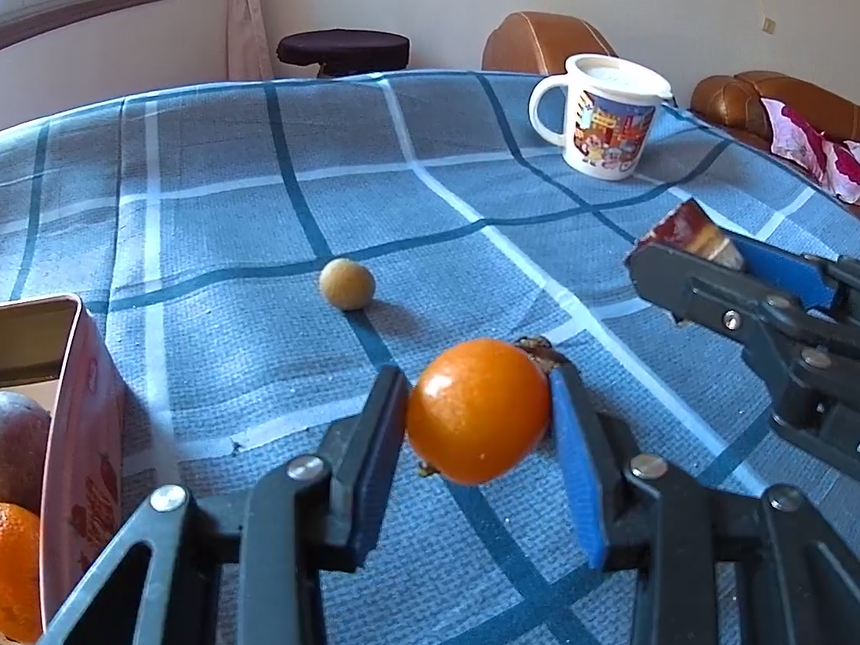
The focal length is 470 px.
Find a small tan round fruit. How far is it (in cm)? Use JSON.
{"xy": [347, 284], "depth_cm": 22.1}
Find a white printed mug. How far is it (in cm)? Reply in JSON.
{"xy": [605, 119], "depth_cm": 38.4}
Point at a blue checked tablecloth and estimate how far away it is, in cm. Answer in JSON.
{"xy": [245, 211], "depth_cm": 28.9}
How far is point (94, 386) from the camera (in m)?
0.128
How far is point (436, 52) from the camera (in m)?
2.296
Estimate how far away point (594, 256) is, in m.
0.306
